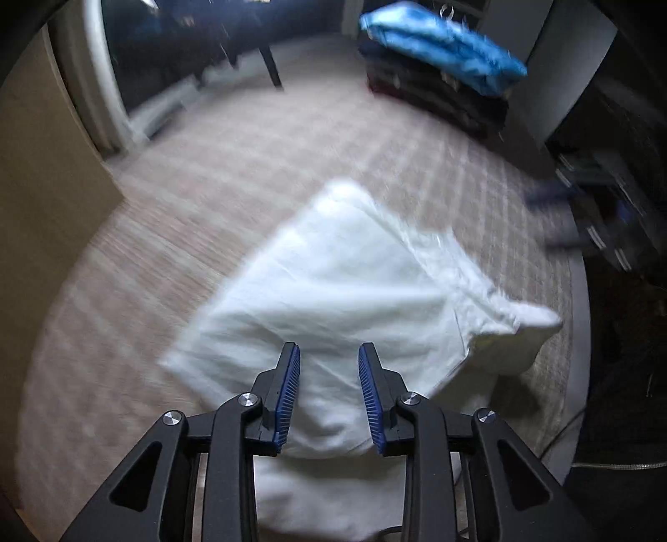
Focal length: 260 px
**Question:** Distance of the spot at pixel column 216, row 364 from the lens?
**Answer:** 10.8 cm

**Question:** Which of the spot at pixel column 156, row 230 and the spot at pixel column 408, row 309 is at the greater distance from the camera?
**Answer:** The spot at pixel column 156, row 230

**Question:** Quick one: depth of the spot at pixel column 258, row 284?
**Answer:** 12.5 cm

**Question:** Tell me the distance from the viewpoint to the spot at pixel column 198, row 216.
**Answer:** 18.6 cm

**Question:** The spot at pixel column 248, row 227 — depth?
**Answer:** 18.5 cm

